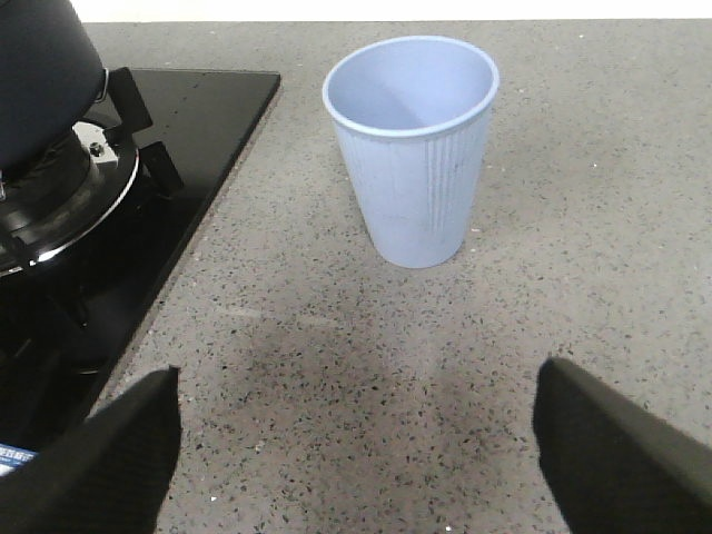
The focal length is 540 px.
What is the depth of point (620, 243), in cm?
31.4
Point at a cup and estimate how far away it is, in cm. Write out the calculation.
Pixel: (408, 99)
Opposite edges: (375, 247), (421, 35)
Size in pixels = sqrt((421 - 375)^2 + (247 - 35)^2) = 217 px
Actual size: about 11.7 cm
Distance = focal length * actual size / size in pixels = 540 * 11.7 / 217 = 29.1 cm
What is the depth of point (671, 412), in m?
0.25
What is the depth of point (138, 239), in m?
0.35
